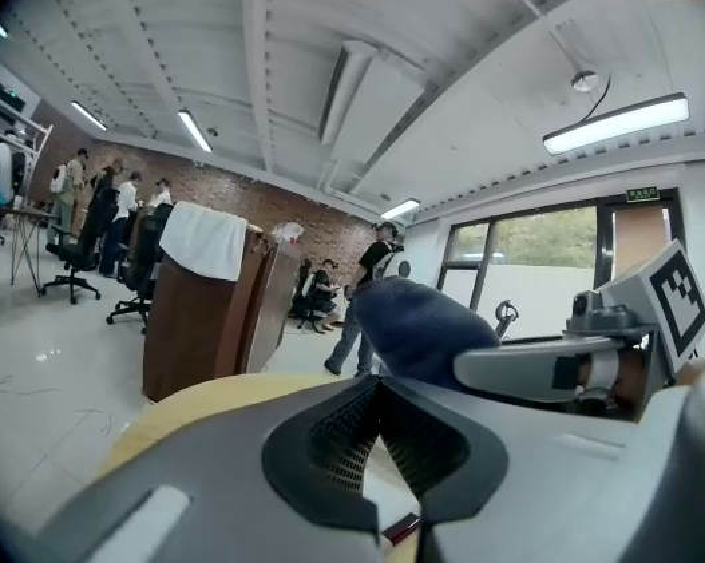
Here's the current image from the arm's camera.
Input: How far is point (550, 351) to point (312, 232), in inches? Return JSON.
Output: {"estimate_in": 170.7}
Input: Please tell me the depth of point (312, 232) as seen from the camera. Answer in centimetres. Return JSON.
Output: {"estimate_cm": 416.6}
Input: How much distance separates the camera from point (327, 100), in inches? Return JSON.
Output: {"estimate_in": 66.5}
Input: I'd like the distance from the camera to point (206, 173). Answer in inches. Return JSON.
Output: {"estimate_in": 140.9}
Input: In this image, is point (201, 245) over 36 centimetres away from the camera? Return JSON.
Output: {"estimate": true}
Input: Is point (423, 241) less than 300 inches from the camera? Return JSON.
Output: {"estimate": true}
